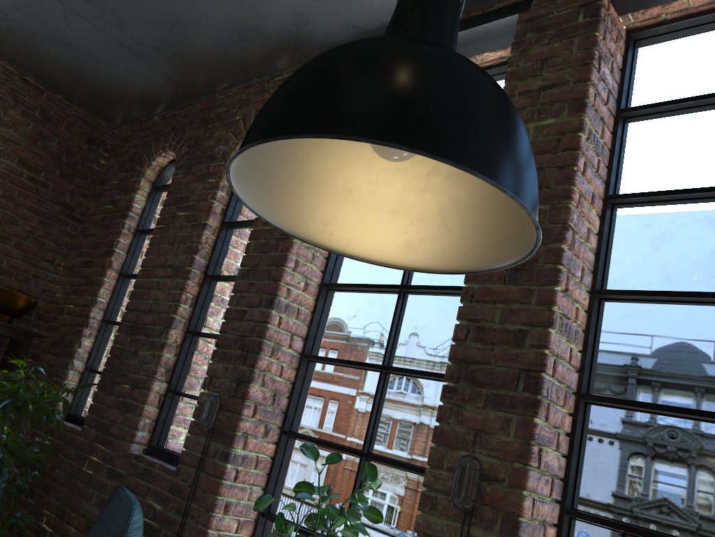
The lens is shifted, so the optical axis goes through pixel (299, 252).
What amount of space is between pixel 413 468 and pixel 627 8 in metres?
1.81

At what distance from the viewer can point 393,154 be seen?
1.06m

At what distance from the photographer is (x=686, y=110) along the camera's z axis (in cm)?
207

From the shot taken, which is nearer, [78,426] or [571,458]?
[571,458]

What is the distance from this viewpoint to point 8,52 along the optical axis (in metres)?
4.03

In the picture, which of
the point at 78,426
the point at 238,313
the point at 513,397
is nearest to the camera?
the point at 513,397

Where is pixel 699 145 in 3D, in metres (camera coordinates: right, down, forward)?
(1.30, -0.35, 1.99)

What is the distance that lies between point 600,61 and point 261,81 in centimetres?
189

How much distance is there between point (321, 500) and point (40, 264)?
2.99 m

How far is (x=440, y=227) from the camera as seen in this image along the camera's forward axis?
1250mm

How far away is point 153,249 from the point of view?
3.57 metres

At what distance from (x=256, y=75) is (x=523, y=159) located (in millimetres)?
2802

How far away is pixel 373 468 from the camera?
2.23 metres

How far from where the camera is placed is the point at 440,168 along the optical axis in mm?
1247

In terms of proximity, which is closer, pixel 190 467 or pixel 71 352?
pixel 190 467

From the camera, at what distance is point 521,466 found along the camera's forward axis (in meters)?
1.70

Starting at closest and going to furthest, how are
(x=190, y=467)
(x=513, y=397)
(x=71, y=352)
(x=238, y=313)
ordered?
(x=513, y=397) < (x=190, y=467) < (x=238, y=313) < (x=71, y=352)

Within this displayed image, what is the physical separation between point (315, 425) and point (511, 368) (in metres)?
1.04

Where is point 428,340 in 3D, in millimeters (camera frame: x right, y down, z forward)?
(505, 344, 2400)

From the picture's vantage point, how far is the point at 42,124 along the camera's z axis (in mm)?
4306

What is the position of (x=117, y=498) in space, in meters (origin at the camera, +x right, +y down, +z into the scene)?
(-0.74, 1.01, 2.51)

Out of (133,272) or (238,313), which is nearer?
(238,313)

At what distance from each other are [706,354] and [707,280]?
0.23 meters
